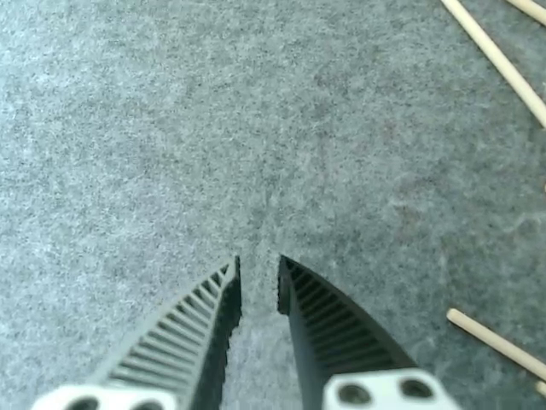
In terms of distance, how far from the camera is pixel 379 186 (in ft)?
0.600

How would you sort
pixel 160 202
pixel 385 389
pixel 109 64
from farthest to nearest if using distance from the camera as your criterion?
1. pixel 109 64
2. pixel 160 202
3. pixel 385 389

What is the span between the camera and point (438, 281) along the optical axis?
0.170 meters

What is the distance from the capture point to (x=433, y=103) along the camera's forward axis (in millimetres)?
190

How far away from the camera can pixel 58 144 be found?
212 millimetres

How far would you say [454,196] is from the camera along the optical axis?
17.8 cm

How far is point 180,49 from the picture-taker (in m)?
0.216

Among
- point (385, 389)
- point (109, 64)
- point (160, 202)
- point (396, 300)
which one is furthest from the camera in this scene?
point (109, 64)

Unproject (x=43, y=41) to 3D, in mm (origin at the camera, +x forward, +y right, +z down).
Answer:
(230, -136, -98)

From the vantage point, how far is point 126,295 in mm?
186

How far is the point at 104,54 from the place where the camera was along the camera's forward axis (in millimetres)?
222

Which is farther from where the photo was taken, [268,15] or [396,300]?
[268,15]

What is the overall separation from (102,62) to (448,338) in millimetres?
226

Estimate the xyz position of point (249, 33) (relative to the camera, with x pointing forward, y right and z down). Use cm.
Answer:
(21.3, -1.2, -9.4)

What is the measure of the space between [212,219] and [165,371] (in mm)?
113

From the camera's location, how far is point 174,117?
20.6 cm

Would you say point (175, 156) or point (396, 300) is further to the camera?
point (175, 156)

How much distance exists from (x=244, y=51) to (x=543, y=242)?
0.171 metres

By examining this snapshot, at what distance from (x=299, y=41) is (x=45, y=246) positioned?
0.170m

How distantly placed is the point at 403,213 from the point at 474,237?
0.032 m

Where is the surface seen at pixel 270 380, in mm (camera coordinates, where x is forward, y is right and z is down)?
(169, 0, 76)

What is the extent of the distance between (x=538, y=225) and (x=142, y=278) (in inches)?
7.19
